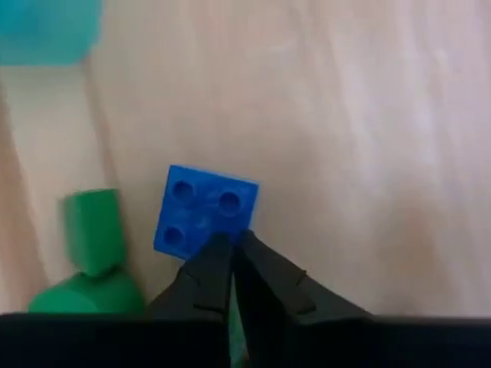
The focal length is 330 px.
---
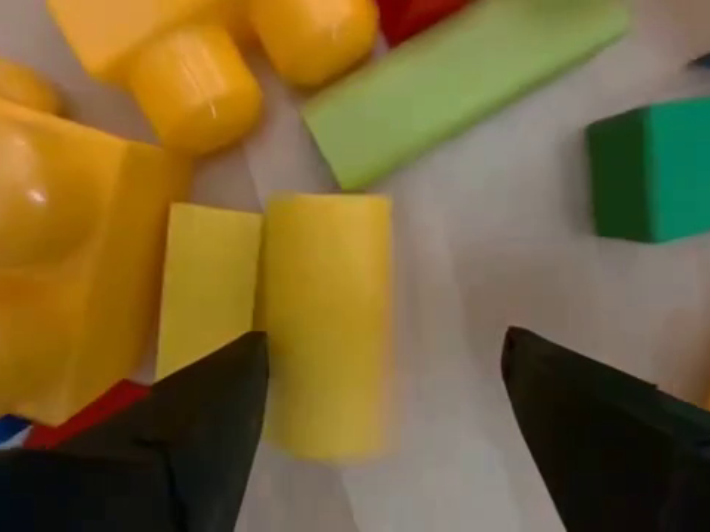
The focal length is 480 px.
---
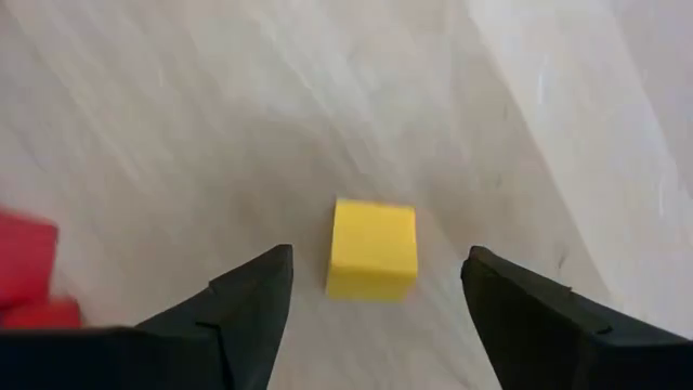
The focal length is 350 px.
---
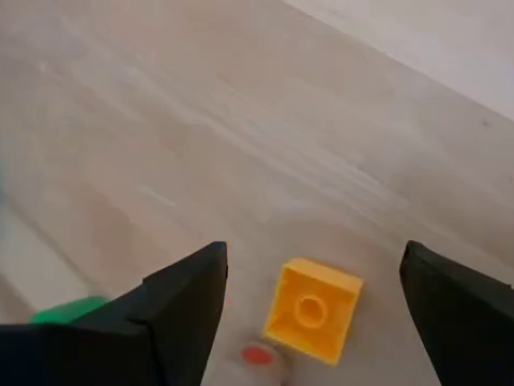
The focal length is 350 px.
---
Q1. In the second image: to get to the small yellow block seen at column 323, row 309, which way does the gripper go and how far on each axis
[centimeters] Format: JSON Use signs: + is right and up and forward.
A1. {"right_cm": -1.5, "up_cm": 0.8, "forward_cm": 0.5}

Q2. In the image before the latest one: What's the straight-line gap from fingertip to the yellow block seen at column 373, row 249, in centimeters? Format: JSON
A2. {"estimate_cm": 1.6}

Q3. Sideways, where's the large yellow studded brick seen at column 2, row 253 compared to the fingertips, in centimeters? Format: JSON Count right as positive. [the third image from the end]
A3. {"right_cm": -7.2}

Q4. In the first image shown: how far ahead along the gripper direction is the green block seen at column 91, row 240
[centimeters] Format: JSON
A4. {"estimate_cm": 0.6}

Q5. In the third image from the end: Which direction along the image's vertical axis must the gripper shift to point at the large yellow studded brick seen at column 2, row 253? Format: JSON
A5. {"estimate": "up"}

